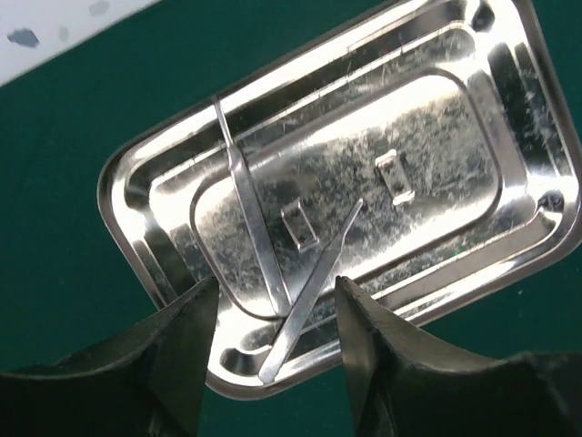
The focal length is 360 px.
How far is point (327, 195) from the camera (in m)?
0.201
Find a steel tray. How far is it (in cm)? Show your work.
Location: (427, 111)
Edges: (145, 288), (560, 91)
Size in the image = sqrt((560 - 145)**2 + (288 - 91)**2) = 459 px
True size ~ 26.0 cm
Distance from the camera = focal length * true size / size in the image = 360 * 26.0 / 459 = 20.4 cm
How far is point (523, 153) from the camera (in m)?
0.198
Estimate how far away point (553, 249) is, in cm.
20.5
